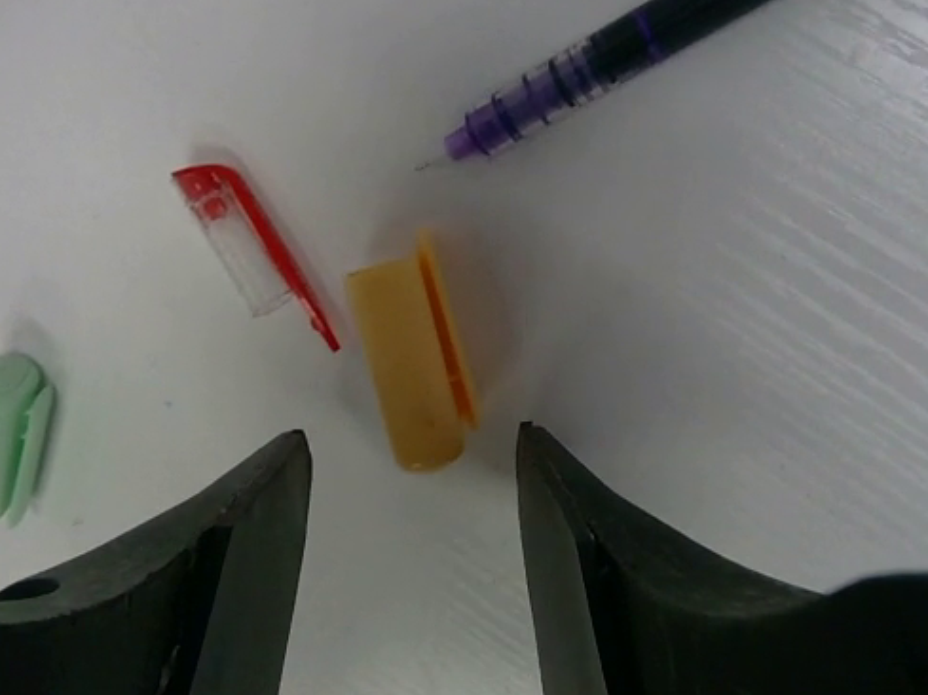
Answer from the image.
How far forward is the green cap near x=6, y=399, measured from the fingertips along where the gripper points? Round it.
0.03 meters
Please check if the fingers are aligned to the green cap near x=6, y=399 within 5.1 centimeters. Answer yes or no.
No
